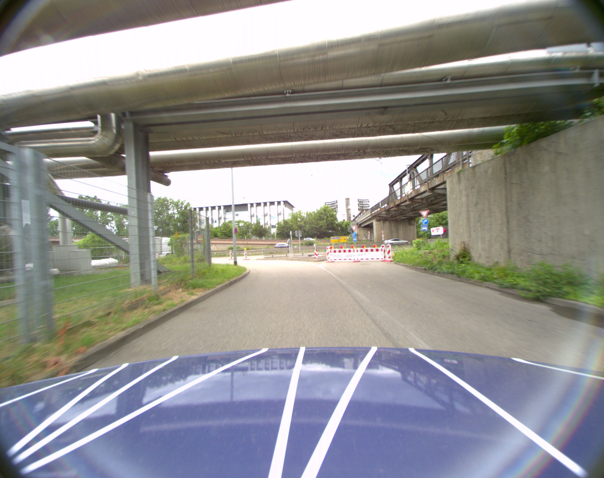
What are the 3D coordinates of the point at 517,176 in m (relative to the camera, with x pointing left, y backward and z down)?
(-6.59, -6.53, -1.98)

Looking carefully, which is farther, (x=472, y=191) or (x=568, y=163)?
(x=472, y=191)

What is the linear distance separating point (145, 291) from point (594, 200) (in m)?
11.3

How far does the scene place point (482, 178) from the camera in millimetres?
7877

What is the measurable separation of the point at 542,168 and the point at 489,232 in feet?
8.11

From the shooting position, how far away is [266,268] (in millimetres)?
16392

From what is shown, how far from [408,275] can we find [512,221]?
163 inches

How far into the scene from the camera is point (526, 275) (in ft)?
19.7

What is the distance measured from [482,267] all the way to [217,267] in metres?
13.0

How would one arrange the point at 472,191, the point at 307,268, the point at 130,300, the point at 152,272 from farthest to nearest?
the point at 307,268 > the point at 472,191 > the point at 152,272 > the point at 130,300

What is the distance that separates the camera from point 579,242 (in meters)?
5.14

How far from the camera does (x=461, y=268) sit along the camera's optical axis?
8.73 metres

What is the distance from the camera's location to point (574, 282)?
4.79 meters

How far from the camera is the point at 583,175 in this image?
4993 mm

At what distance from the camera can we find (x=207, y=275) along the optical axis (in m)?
9.17

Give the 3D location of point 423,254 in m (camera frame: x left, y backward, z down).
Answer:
(-7.85, -13.80, 0.87)

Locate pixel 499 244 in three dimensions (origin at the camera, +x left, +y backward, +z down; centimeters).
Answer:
(-673, -728, 11)

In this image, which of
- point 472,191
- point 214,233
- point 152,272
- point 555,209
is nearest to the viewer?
point 152,272

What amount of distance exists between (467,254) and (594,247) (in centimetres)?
395

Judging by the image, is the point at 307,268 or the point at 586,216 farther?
the point at 307,268

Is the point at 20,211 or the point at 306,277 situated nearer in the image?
the point at 20,211

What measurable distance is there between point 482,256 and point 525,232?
1.85 metres

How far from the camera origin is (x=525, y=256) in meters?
6.44
